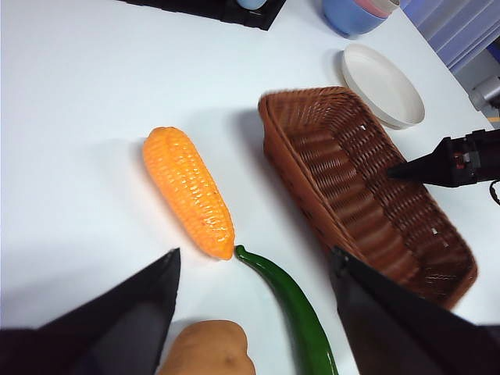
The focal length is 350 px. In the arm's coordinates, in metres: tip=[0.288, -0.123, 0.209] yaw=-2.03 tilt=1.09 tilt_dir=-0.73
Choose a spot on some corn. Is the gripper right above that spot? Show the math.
Corn: at (176, 167)
Going straight down, the gripper lands at: (141, 362)
Error right in the picture ≈ -0.011 m (as if seen from straight overhead; perspective puts the point's pixel right of the landing spot)
Error up in the picture ≈ 0.142 m
Picture right, in the arm's axes = (cos(yaw), sin(yaw)) = (cos(-2.03), sin(-2.03)) = (-0.443, -0.896)
Picture up, in the arm's axes = (-sin(yaw), cos(yaw)) = (0.896, -0.443)
Move = error right · picture right + error up · picture up = -0.011 · (-0.443, -0.896) + 0.142 · (0.896, -0.443) = (0.132, -0.053) m
Target = tip + move = (0.288, -0.123) + (0.132, -0.053) = (0.420, -0.176) m
Distance to move = √(0.132² + (-0.053)²) = 0.142 m
Lined up (within 0.02 m)? 0.142 ≥ 0.02, so no
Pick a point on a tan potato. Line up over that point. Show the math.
Tan potato: at (211, 347)
Going straight down, the gripper lands at: (141, 362)
Error right in the picture ≈ 0.031 m
Error up in the picture ≈ 0.000 m
Picture right, in the arm's axes = (cos(yaw), sin(yaw)) = (cos(-2.03), sin(-2.03)) = (-0.443, -0.896)
Picture up, in the arm's axes = (-sin(yaw), cos(yaw)) = (0.896, -0.443)
Move = error right · picture right + error up · picture up = 0.031 · (-0.443, -0.896) + 0.000 · (0.896, -0.443) = (-0.014, -0.028) m
Target = tip + move = (0.288, -0.123) + (-0.014, -0.028) = (0.274, -0.151) m
Distance to move = √((-0.014)² + (-0.028)²) = 0.031 m
Lined up already (within 0.02 m)? 0.031 ≥ 0.02, so no
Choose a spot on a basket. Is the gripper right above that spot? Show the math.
Basket: at (330, 151)
Going straight down, the gripper lands at: (141, 362)
Error right in the picture ≈ 0.191 m
Error up in the picture ≈ 0.271 m
Picture right, in the arm's axes = (cos(yaw), sin(yaw)) = (cos(-2.03), sin(-2.03)) = (-0.443, -0.896)
Picture up, in the arm's axes = (-sin(yaw), cos(yaw)) = (0.896, -0.443)
Move = error right · picture right + error up · picture up = 0.191 · (-0.443, -0.896) + 0.271 · (0.896, -0.443) = (0.158, -0.291) m
Target = tip + move = (0.288, -0.123) + (0.158, -0.291) = (0.446, -0.414) m
Distance to move = √(0.158² + (-0.291)²) = 0.331 m
Lined up (within 0.02 m)? 0.331 ≥ 0.02, so no
